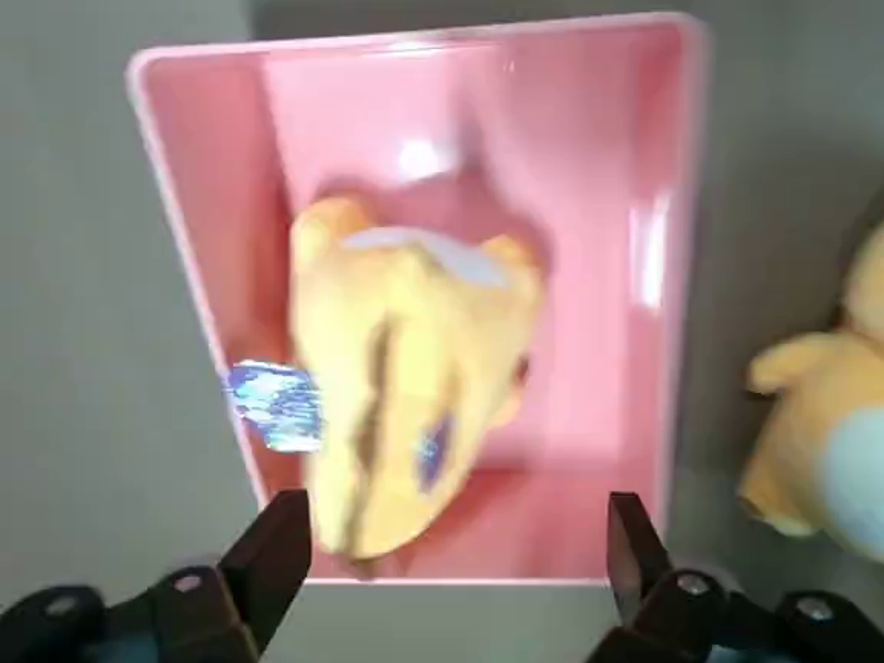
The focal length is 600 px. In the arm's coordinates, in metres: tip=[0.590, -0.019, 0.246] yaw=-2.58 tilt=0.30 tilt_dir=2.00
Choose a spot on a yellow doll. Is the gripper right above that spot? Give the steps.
Yellow doll: at (415, 321)
Spot straight below the gripper: (497, 266)
Gap right in the image ≈ -0.036 m
Gap up in the image ≈ -0.008 m
Image right, in the arm's axes = (cos(yaw), sin(yaw)) = (cos(-2.58), sin(-2.58)) = (-0.846, -0.533)
Image up, in the arm's axes = (-sin(yaw), cos(yaw)) = (0.533, -0.846)
Move = gap right · image right + gap up · image up = -0.036 · (-0.846, -0.533) + (-0.008) · (0.533, -0.846) = (0.026, 0.026) m
New position = tip + move = (0.590, -0.019) + (0.026, 0.026) = (0.616, 0.007) m
Length of the move = √(0.026² + 0.026²) = 0.037 m
Lined up (within 0.02 m)? 0.037 ≥ 0.02, so no
